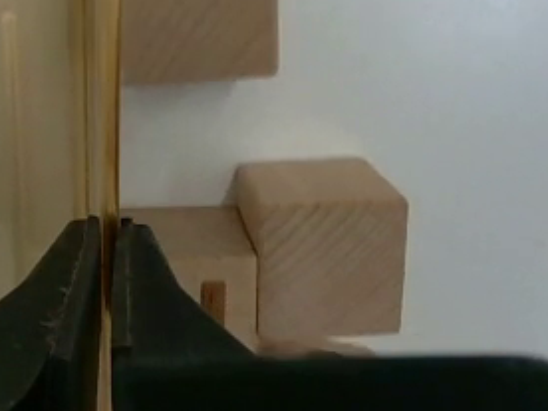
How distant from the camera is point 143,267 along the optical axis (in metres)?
0.116

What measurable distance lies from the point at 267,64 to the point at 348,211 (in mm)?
36

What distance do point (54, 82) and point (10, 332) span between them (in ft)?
0.305

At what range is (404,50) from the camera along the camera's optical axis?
176 mm

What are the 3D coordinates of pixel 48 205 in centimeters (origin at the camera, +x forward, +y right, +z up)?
(17.6, -5.2, 0.0)

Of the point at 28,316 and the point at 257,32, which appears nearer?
the point at 28,316

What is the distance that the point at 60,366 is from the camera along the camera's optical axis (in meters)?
0.081

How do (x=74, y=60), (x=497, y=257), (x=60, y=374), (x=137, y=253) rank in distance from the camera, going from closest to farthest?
1. (x=60, y=374)
2. (x=137, y=253)
3. (x=74, y=60)
4. (x=497, y=257)

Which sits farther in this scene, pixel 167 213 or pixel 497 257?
pixel 497 257

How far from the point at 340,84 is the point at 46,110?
0.218 ft

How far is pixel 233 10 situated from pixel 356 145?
5.0 centimetres

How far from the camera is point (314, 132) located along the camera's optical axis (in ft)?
0.587

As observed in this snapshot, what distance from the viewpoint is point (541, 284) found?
0.668 feet

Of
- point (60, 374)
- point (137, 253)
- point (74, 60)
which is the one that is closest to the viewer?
point (60, 374)

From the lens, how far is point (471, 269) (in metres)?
0.199

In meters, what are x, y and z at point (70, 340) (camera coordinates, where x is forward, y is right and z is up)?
(0.090, -0.024, -0.016)

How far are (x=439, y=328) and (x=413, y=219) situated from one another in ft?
0.099

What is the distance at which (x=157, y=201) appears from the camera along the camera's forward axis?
177 millimetres

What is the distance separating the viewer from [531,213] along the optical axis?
0.644 feet

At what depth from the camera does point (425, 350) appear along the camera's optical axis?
0.670 feet

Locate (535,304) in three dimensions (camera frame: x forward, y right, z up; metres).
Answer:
(0.205, 0.063, -0.024)
